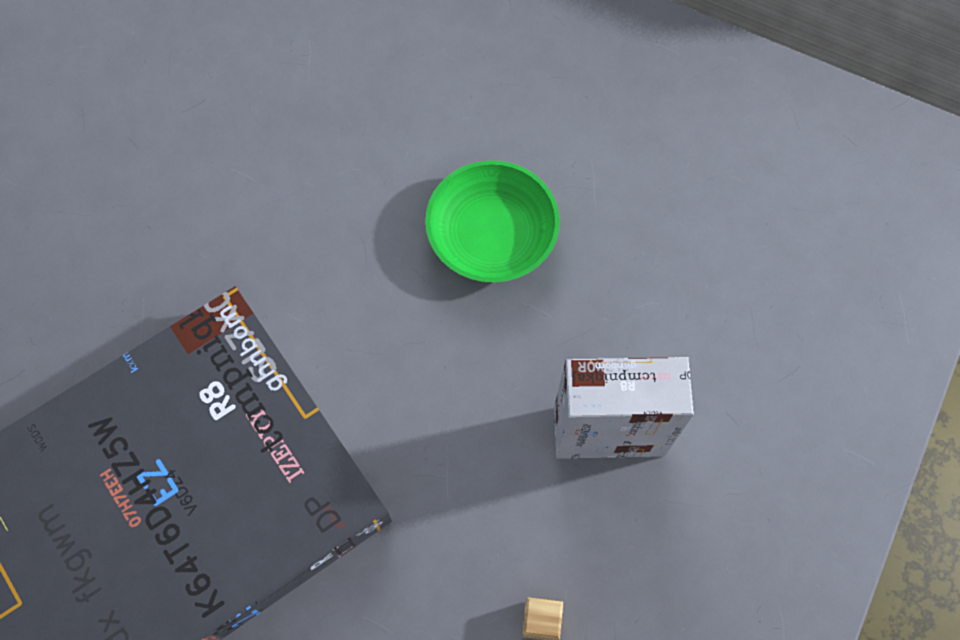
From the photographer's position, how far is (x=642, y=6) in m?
0.78

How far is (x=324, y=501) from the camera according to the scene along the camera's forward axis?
24.83 inches

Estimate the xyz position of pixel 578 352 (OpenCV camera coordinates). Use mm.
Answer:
(62, 20, 694)

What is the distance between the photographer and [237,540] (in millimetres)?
623

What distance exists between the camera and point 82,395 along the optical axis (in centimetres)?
65.2

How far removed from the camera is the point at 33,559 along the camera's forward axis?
61.9 cm

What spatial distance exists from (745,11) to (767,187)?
10.33 inches

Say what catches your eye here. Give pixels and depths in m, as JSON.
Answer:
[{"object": "block", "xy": [542, 619], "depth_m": 0.617}]

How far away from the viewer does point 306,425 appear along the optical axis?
64.6 centimetres

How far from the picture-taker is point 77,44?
77.0 centimetres

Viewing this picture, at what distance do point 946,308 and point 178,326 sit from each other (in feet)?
1.58

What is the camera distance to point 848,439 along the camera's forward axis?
0.68m

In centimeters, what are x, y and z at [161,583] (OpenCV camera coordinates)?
(-17.7, 14.6, 61.4)

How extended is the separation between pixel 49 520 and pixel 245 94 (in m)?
0.31

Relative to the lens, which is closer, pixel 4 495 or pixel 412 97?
pixel 4 495

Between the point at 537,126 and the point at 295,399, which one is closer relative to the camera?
the point at 295,399

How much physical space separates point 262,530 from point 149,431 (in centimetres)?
9.0

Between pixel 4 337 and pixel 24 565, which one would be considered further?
pixel 4 337
